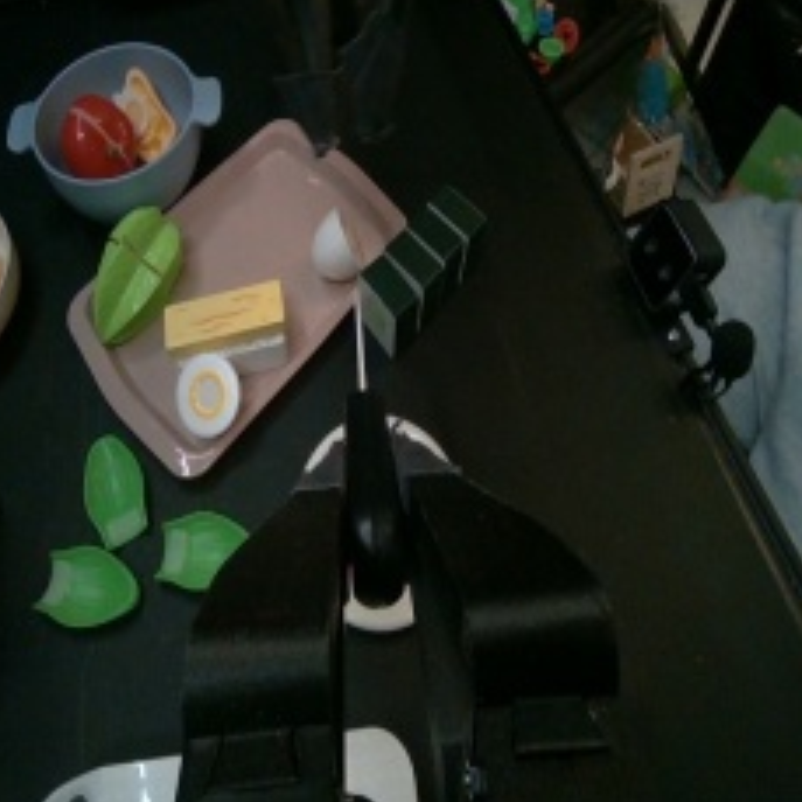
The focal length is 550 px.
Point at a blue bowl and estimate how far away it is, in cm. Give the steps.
Location: (194, 103)
Edges: (67, 70), (187, 183)
Apparent size = sqrt((187 - 67)**2 + (183 - 70)**2) = 165 px
True size ~ 12.0 cm
Distance from the camera = focal length * true size / apparent size = 550 * 12.0 / 165 = 40.0 cm
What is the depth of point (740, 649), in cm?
29.6
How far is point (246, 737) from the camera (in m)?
0.070
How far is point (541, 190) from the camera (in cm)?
42.9
